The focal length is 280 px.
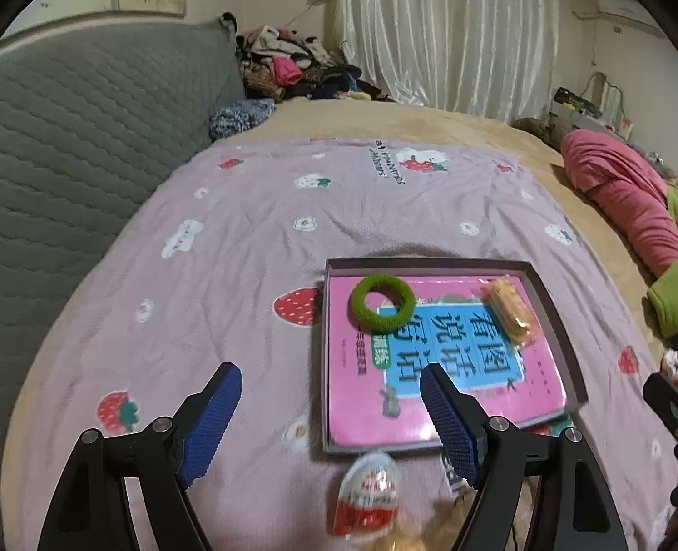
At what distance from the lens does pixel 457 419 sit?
0.077 metres

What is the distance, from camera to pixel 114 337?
10.92 inches

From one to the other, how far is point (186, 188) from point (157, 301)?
32.1cm

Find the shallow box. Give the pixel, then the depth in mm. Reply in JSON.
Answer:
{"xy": [561, 326], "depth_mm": 279}

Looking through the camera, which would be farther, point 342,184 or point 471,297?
point 342,184

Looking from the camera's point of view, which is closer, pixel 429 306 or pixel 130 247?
pixel 429 306

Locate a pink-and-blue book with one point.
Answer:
[452,367]

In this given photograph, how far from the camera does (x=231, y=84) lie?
1.081 metres

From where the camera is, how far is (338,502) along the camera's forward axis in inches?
6.52

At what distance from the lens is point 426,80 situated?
1.872 meters

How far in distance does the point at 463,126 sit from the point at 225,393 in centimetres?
128.1

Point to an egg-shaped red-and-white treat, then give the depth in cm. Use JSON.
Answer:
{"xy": [368, 498], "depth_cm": 15.6}

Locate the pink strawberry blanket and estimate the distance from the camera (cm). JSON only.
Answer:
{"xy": [229, 262], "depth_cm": 38.3}

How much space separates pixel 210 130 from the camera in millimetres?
905

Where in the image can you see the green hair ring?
(383, 302)

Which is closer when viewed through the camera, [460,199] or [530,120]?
[460,199]

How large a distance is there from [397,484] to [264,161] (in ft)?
2.181

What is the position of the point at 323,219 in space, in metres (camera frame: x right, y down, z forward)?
(-0.025, -0.090, 0.445)

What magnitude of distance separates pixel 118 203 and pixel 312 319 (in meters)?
0.562

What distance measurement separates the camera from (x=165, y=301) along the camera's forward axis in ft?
1.081

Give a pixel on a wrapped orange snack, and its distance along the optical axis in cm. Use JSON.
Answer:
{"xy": [511, 312], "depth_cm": 29.7}

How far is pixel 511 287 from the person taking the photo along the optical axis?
0.322 meters

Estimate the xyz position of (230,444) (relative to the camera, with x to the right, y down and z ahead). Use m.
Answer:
(-0.102, 0.157, 0.215)
